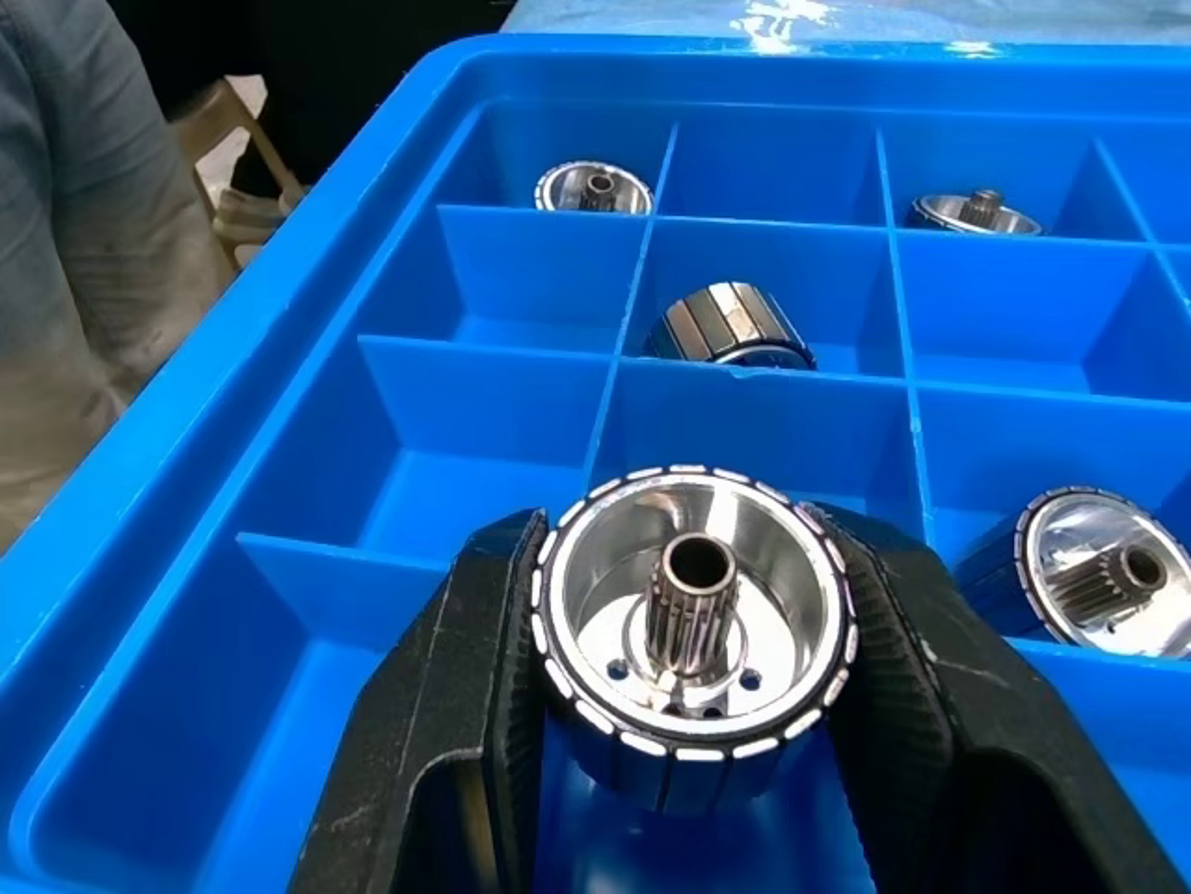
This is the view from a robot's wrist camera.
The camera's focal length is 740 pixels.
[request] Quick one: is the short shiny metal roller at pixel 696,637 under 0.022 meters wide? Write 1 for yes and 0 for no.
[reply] 0
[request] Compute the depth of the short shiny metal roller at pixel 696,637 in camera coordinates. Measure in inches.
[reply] 3.0 inches
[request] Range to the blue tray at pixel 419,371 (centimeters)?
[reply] 15.0 centimeters
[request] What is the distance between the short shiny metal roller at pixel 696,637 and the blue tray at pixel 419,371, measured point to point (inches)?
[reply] 3.7 inches
